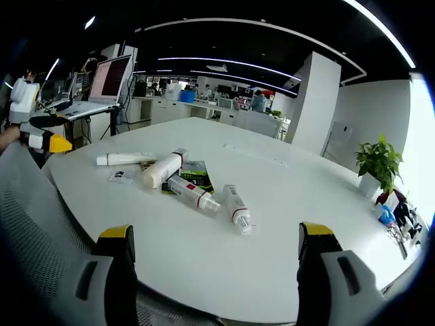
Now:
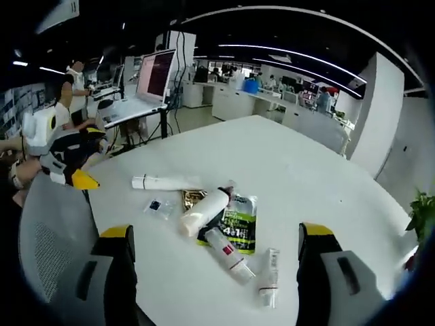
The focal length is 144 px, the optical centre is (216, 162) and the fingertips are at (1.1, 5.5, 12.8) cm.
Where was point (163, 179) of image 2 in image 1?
[123, 155]
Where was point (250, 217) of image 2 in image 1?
[202, 172]
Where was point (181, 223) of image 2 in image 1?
[146, 175]
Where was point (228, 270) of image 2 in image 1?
[196, 208]
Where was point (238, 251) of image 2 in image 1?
[200, 188]
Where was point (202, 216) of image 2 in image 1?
[163, 168]
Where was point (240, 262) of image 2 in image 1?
[204, 194]
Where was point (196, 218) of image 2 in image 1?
[159, 169]
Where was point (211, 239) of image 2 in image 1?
[174, 183]
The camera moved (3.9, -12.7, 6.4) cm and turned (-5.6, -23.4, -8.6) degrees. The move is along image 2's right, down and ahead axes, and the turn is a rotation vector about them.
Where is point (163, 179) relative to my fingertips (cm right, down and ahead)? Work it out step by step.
Match in image 1: (123, 155)
Lens distortion: too large to triangulate
Estimated depth ≈ 33.8 cm
Right of the camera ≈ -13.1 cm
Down from the camera ≈ 4.3 cm
From the fingertips = (right, down, depth) - fingertips = (-13.1, 4.3, 33.8) - (1.1, 5.5, 12.8) = (-14.2, -1.2, 21.0) cm
Would the fingertips close on that exact spot? no
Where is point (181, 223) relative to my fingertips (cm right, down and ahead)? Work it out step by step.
Match in image 1: (146, 175)
Lens distortion: too large to triangulate
Estimated depth ≈ 24.7 cm
Right of the camera ≈ -6.5 cm
Down from the camera ≈ 11.4 cm
From the fingertips = (right, down, depth) - fingertips = (-6.5, 11.4, 24.7) - (1.1, 5.5, 12.8) = (-7.6, 5.9, 11.9) cm
Would the fingertips close on that exact spot? no
